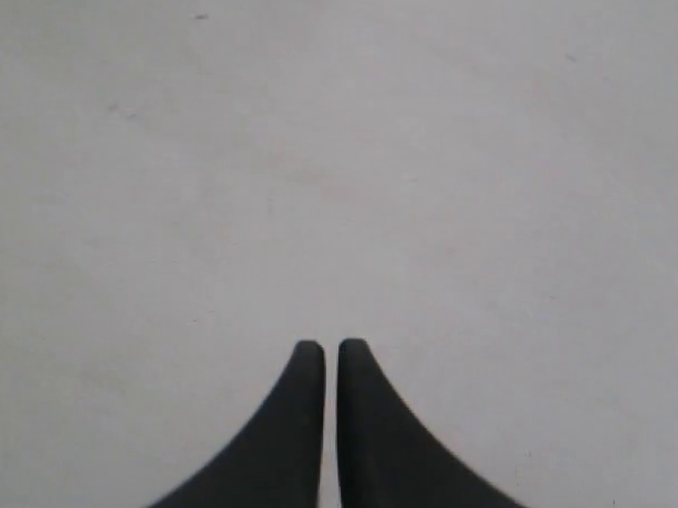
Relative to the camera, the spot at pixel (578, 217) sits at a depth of 29.0 centimeters.
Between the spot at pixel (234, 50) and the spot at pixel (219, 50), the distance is 0.7 centimeters.
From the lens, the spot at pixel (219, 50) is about 27.6 centimeters away.
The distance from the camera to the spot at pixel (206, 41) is 27.5 centimeters.
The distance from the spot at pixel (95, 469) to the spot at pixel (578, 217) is 29.8 centimeters.
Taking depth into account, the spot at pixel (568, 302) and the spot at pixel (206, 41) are 23.5 centimeters apart.
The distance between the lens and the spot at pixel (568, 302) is 29.6 centimeters.
